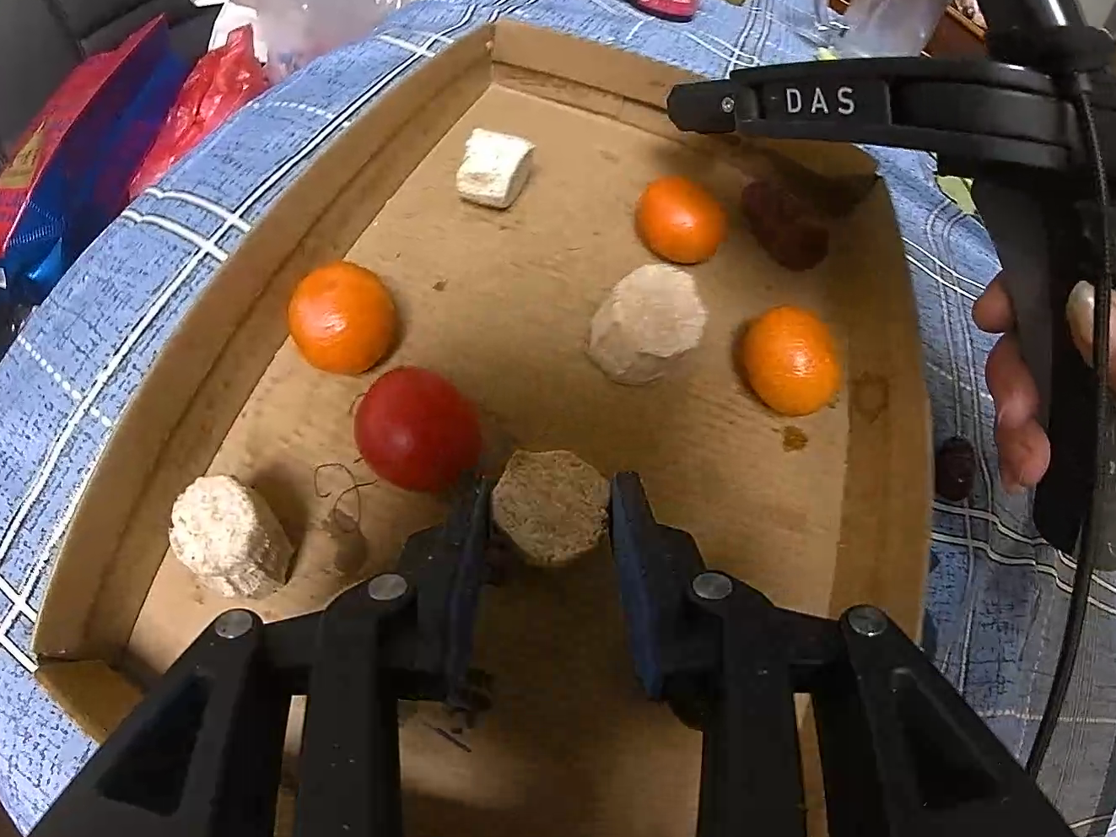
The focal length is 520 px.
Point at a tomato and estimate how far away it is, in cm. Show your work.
Pixel: (418, 436)
Endpoints: (372, 384), (458, 476)
Size in the image = sqrt((458 - 372)^2 + (476 - 384)^2) = 126 px
Physical size: about 3.0 cm
Depth = focal length * physical size / size in the image = 520 * 3.0 / 126 = 12.4 cm
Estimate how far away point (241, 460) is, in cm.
12.8
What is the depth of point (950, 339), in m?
0.206
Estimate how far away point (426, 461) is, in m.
0.116
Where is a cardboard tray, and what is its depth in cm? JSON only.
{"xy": [578, 779], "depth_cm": 9.8}
